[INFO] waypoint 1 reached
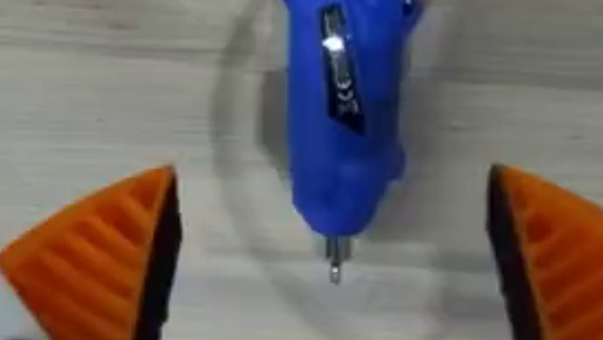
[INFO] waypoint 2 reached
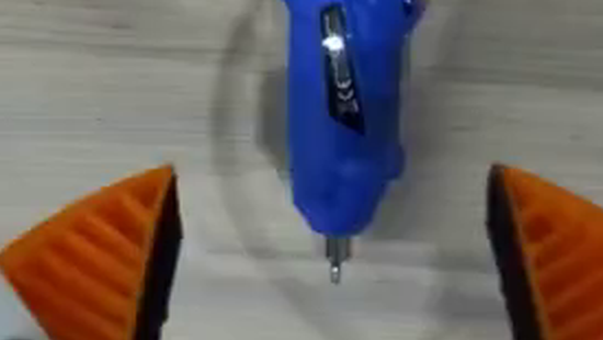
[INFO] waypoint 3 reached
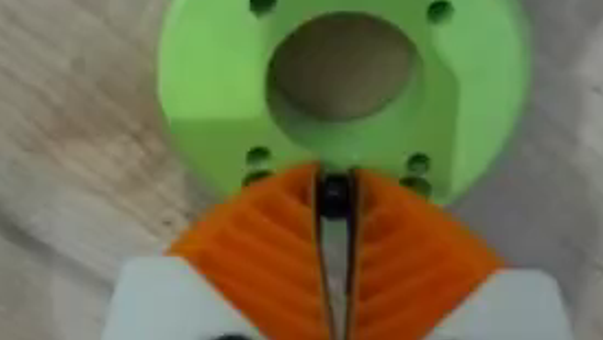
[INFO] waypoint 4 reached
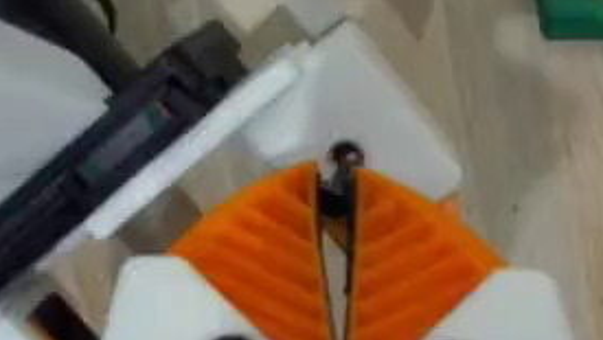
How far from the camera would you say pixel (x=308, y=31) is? 39.0 cm
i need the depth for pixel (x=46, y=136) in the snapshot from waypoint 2 37.2 cm
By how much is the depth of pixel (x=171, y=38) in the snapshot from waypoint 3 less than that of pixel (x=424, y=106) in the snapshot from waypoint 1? 17.0 cm
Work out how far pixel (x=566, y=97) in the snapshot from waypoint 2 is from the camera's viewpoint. 34.6 cm
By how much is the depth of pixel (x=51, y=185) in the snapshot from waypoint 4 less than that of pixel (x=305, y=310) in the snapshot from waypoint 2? 17.3 cm
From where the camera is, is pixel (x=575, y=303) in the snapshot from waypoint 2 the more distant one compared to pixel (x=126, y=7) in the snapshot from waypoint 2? No
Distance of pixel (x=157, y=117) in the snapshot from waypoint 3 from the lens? 21.6 cm
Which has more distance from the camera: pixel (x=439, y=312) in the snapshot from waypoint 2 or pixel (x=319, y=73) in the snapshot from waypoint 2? Pixel (x=439, y=312) in the snapshot from waypoint 2
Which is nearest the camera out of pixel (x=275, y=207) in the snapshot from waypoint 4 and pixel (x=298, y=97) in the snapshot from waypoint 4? Pixel (x=275, y=207) in the snapshot from waypoint 4
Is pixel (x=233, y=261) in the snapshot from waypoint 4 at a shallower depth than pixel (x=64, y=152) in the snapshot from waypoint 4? Yes
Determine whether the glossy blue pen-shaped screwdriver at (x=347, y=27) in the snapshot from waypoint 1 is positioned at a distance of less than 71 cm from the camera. Yes
